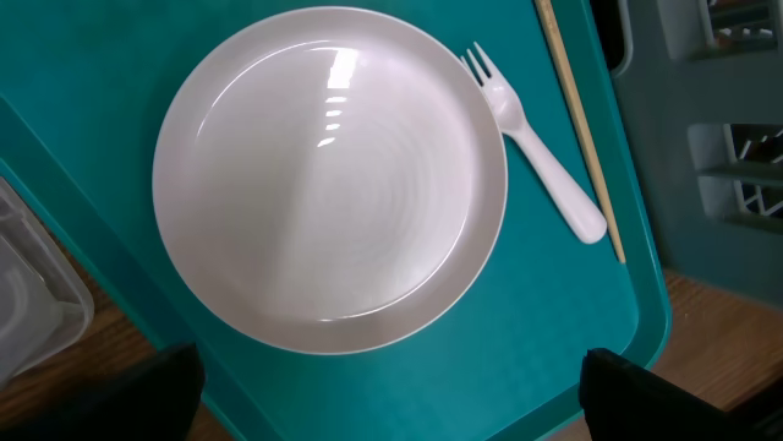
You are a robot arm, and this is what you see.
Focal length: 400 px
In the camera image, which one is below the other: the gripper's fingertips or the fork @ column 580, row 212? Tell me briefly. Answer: In the camera image, the gripper's fingertips are below the fork @ column 580, row 212.
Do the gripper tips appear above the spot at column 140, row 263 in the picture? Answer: Nope.
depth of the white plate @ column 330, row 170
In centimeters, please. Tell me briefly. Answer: 22.3 cm.
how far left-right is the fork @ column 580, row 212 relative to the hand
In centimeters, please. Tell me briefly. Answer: About 12.4 cm to the right.
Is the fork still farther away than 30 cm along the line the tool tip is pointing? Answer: Nope
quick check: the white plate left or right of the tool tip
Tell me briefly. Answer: Looks like left.
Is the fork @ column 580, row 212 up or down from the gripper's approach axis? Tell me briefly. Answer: It's down.
